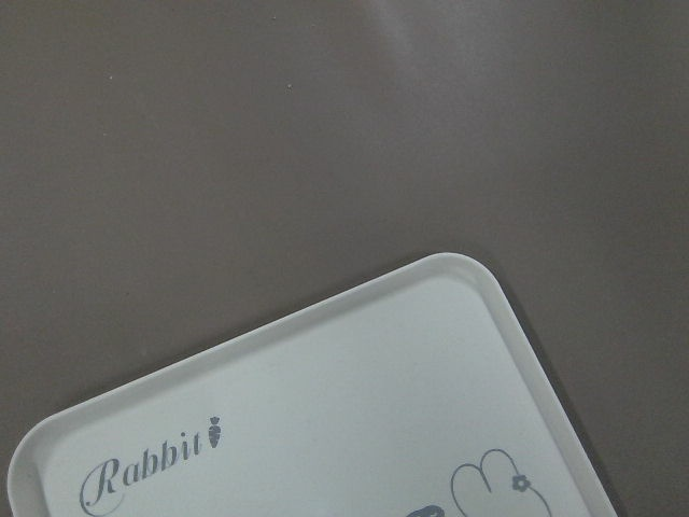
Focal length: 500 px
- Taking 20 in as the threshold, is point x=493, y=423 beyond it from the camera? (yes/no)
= no
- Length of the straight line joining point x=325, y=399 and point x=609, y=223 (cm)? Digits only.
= 22.4
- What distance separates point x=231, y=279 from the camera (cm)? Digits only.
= 31.9
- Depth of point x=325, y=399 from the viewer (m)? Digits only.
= 0.303
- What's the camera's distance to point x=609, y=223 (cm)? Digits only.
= 34.1
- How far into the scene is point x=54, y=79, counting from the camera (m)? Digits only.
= 0.347
